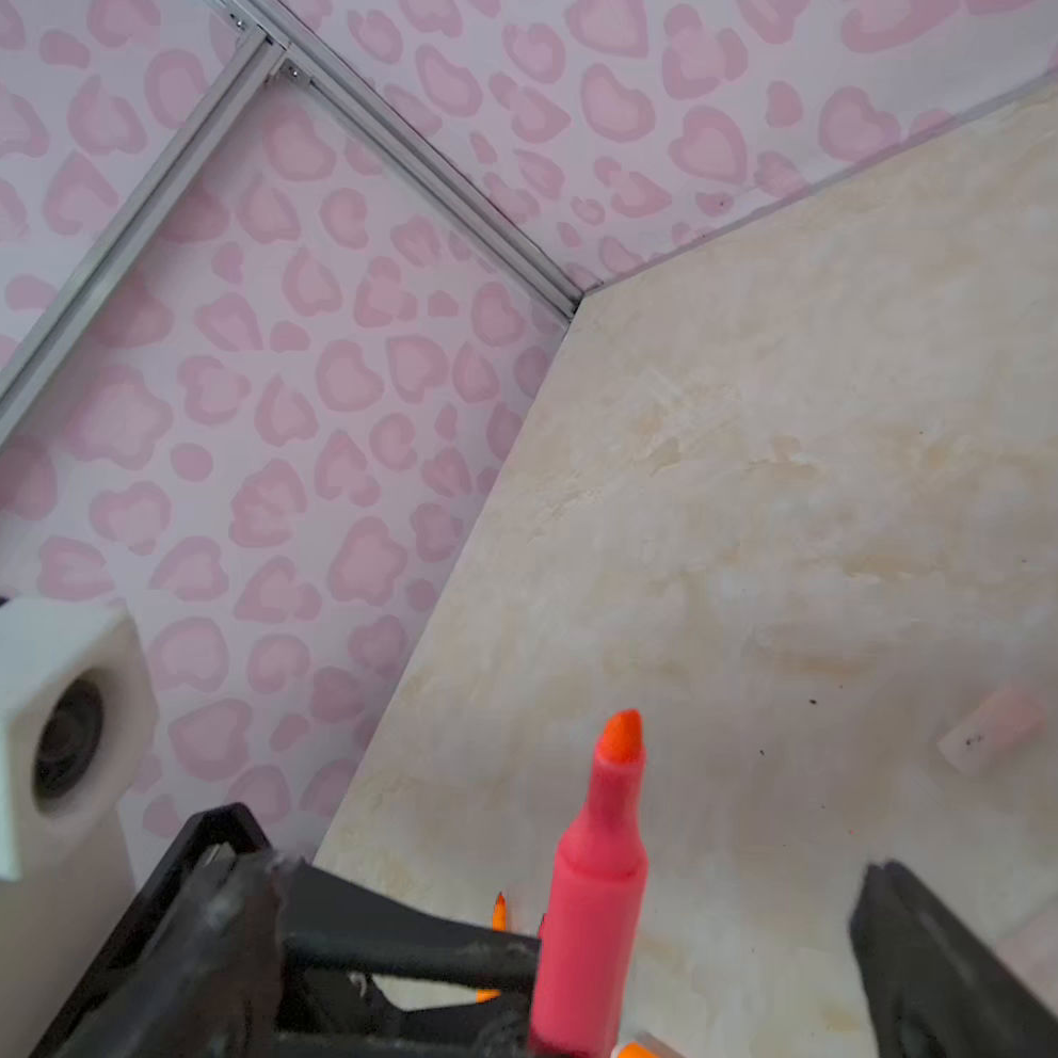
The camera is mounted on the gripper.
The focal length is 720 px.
Question: How far off is the pink pen at (592, 941) from whoever took this picture? Answer in centimetres. Roughly is fine. Use a full sentence.
Answer: The distance from the camera to the pink pen at (592, 941) is 11 cm.

